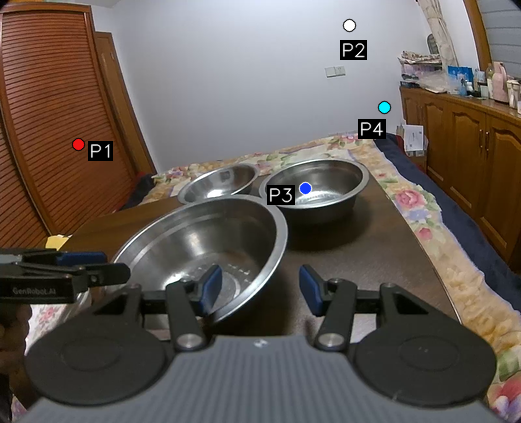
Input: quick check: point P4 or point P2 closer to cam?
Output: Point P2
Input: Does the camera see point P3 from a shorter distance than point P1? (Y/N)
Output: Y
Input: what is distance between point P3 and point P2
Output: 6.7 feet
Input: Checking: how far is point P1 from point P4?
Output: 7.4 feet
